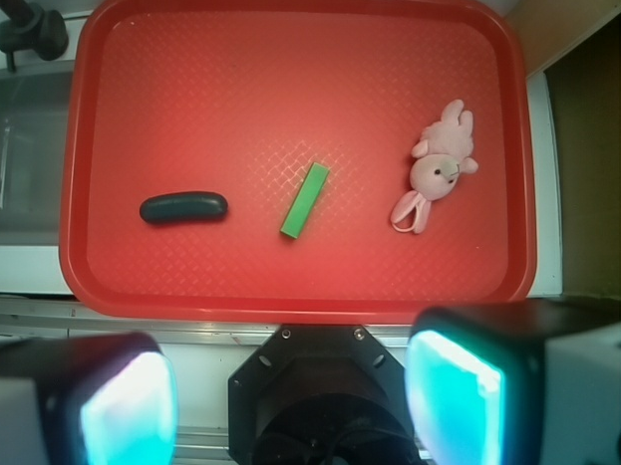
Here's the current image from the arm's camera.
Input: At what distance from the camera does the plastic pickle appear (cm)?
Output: 25.4 centimetres
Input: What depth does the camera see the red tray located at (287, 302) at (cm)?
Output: 27.1 centimetres
